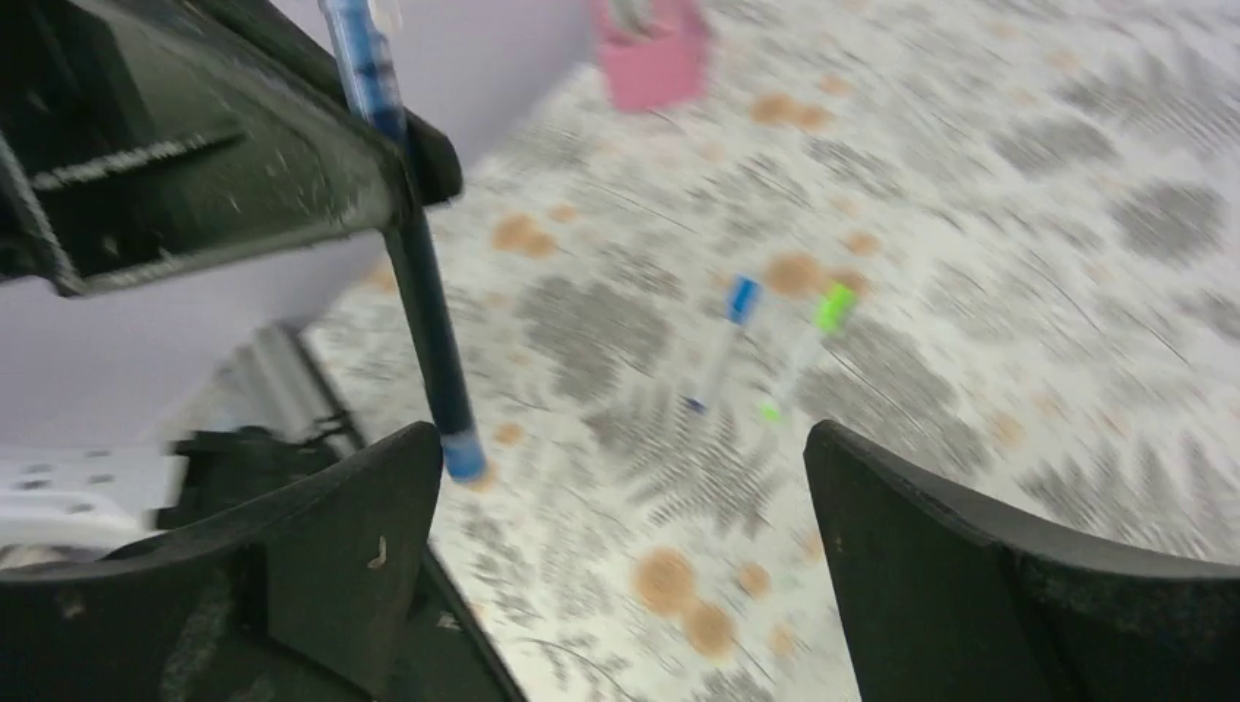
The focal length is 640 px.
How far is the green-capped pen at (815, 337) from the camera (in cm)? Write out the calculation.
Real size ~ 10.6 cm
Edge pixels: (766, 417), (846, 288)
Apparent size = sqrt((846 - 766)**2 + (417 - 288)**2) = 152 px
Distance = focal length * real size / apparent size = 640 * 10.6 / 152 = 44.6 cm
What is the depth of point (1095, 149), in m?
0.429
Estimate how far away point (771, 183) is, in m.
0.523
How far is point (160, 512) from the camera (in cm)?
37.7
